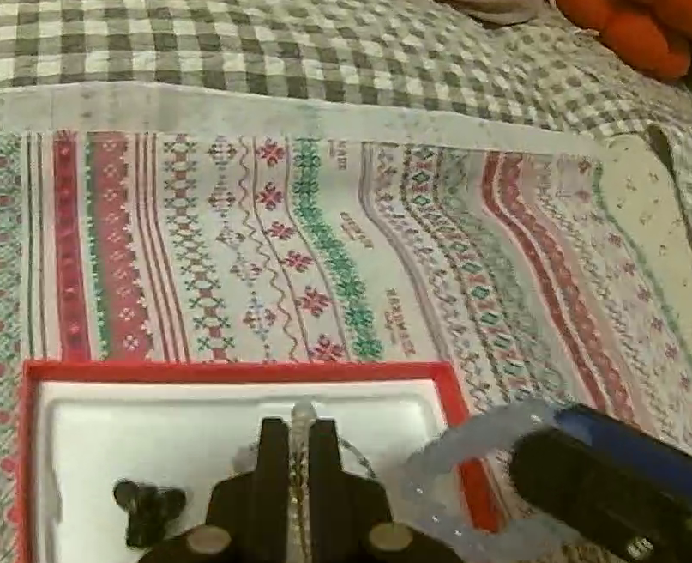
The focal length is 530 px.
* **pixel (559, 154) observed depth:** 44.3 cm
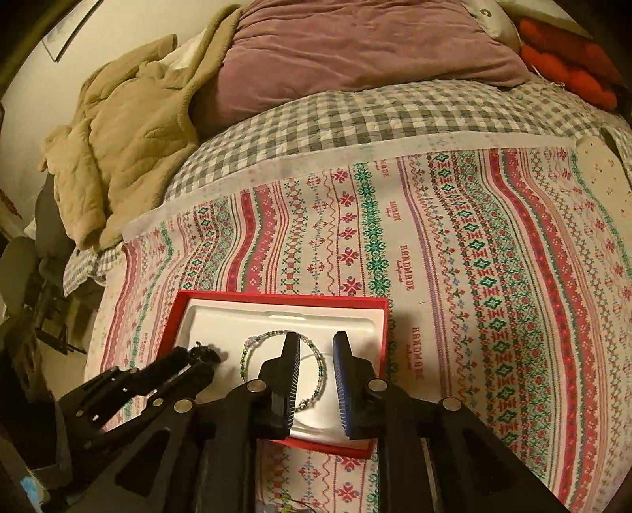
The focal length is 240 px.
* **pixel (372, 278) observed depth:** 20.2 cm
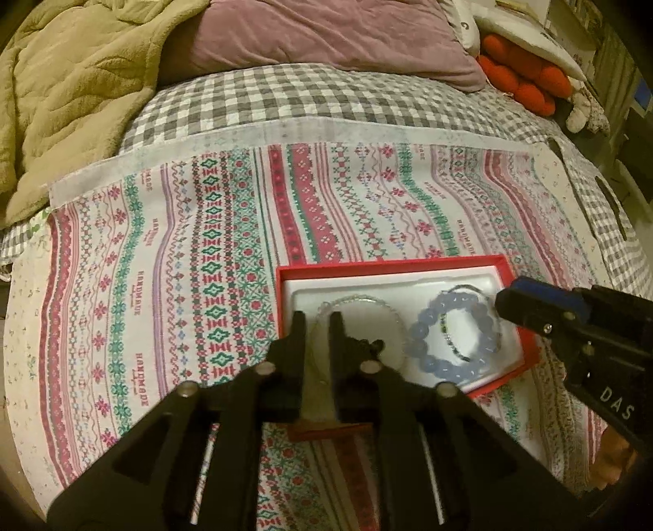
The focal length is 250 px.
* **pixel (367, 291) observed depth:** 15.4 cm
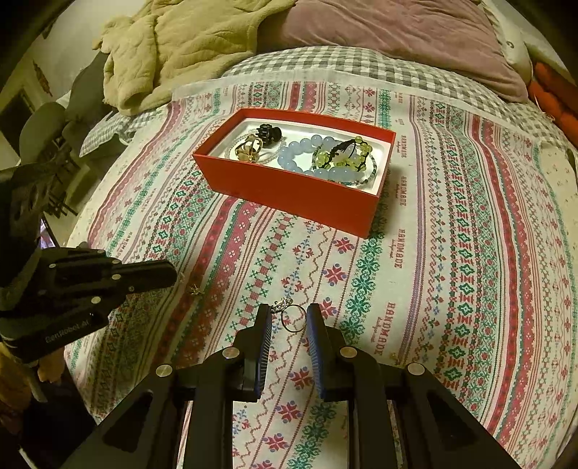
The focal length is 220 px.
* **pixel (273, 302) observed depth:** 17.5 cm
